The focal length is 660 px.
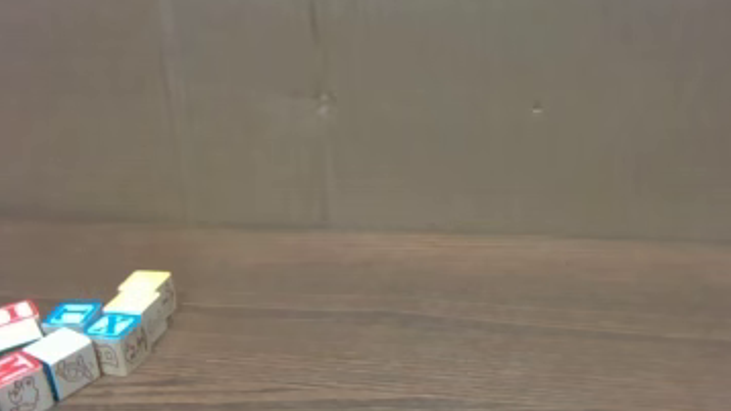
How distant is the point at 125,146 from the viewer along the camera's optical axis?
68.0 cm

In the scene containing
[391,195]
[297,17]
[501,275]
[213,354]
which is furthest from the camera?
[391,195]

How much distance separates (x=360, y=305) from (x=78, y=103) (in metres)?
0.364

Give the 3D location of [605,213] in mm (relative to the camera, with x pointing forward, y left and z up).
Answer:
(602, -222, -8)

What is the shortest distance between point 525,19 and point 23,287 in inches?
18.97

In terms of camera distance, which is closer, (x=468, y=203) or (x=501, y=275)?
(x=501, y=275)

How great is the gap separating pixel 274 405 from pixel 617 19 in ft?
1.325

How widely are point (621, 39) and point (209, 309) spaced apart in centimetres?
39.9

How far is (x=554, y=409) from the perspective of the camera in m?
0.385

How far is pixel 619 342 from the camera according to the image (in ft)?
1.471

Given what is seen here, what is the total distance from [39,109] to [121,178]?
0.103 meters

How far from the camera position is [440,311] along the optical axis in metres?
0.500

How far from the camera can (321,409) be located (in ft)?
1.305

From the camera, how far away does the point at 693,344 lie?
44.1 cm

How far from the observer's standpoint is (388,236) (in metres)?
0.640

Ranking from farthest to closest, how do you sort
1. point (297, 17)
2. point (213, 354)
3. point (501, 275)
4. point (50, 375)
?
point (297, 17) → point (501, 275) → point (213, 354) → point (50, 375)

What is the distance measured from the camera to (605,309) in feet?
1.612

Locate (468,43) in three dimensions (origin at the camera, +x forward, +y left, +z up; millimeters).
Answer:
(575, -89, 137)

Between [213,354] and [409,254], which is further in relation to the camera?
[409,254]

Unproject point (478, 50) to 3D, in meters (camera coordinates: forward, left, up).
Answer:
(0.574, -0.098, 0.132)

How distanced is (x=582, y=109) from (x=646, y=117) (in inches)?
2.13

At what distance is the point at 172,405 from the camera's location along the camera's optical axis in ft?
1.344

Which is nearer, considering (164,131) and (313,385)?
(313,385)
